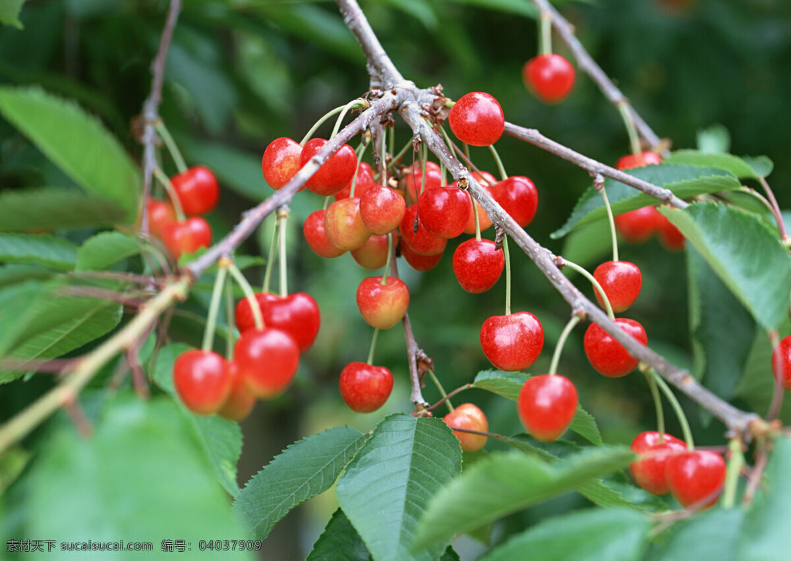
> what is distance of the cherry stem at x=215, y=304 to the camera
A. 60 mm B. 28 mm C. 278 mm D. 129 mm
C.
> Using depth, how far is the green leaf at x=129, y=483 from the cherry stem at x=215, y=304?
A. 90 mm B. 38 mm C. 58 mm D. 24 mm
C.
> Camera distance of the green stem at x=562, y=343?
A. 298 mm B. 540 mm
A.
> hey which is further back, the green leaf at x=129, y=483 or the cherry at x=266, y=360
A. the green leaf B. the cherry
B.
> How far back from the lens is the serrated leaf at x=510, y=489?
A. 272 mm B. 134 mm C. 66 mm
A.
